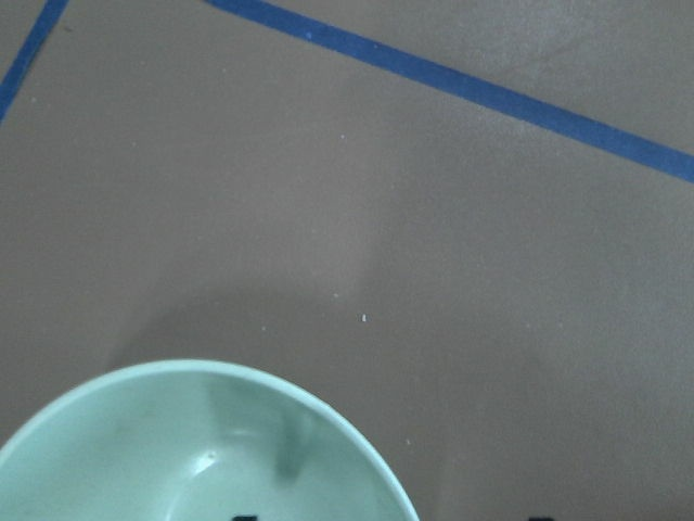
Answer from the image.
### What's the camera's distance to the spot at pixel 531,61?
Roughly 7.8 inches

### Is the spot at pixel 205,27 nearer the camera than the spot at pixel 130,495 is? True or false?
False

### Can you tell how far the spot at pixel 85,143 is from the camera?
Roughly 8.2 inches

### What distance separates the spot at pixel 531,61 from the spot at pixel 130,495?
Roughly 8.6 inches

